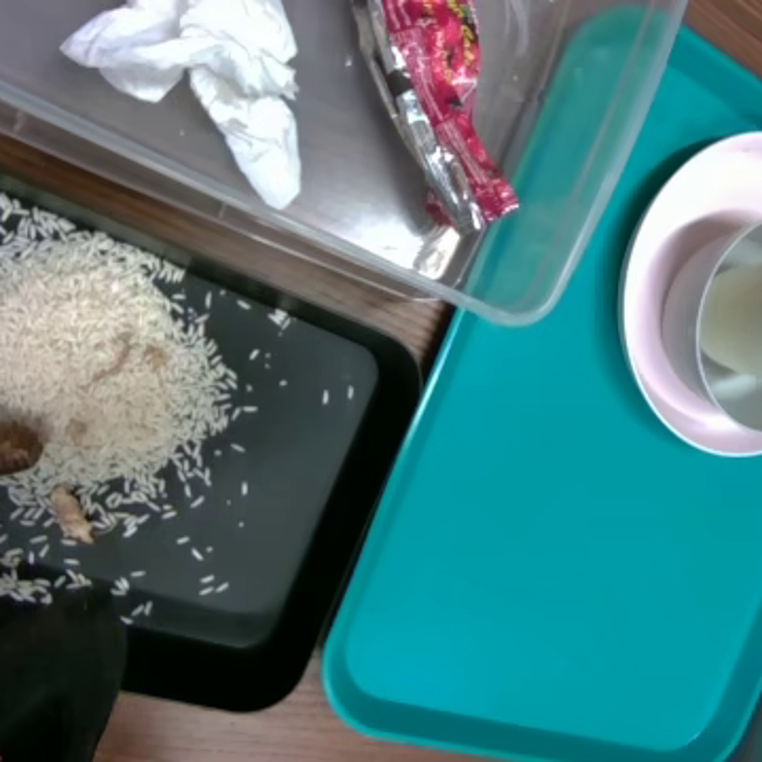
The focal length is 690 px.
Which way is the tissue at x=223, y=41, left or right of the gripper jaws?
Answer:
Left
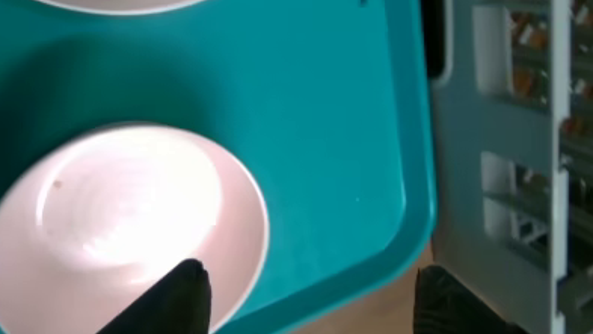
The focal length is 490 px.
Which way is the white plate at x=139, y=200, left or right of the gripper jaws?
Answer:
Left
